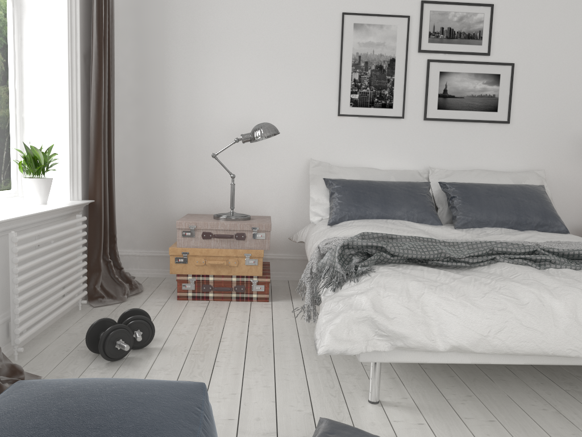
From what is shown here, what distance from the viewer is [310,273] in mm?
2648

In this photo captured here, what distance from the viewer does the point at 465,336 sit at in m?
1.88

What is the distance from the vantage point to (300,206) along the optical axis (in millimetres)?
4170

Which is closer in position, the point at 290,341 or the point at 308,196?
the point at 290,341

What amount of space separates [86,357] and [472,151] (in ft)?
10.8

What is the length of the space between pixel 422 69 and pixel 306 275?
2.17 metres

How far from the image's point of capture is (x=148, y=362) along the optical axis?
2.41 meters

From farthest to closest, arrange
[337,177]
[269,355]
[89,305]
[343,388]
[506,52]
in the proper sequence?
[506,52] → [337,177] → [89,305] → [269,355] → [343,388]

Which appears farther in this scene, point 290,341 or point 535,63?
point 535,63

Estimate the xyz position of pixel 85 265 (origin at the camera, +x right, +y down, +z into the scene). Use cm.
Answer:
(-129, 30, 317)

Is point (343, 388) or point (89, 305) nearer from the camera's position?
point (343, 388)

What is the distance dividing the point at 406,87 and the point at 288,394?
2849 millimetres

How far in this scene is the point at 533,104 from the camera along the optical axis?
13.7ft

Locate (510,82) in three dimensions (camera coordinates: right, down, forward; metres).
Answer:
(1.80, -1.11, 4.14)

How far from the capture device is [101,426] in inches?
40.8

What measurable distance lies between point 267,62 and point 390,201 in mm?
1507

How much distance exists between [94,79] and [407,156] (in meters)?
2.44

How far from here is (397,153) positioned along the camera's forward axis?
4.16 m

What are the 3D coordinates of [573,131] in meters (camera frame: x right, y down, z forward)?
(2.37, -0.73, 4.22)

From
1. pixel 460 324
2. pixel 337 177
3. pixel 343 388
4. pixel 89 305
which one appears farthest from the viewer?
pixel 337 177

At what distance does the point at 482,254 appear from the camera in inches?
93.7

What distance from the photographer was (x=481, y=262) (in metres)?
2.36

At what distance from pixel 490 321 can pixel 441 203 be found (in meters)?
2.09
